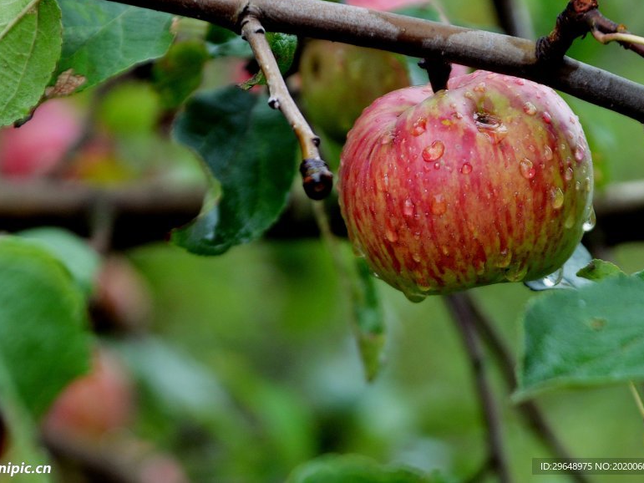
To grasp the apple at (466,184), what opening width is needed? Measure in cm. 6.6
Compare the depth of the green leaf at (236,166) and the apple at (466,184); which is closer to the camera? apple
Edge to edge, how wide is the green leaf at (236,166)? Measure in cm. 4.1
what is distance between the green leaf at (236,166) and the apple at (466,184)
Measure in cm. 11.7
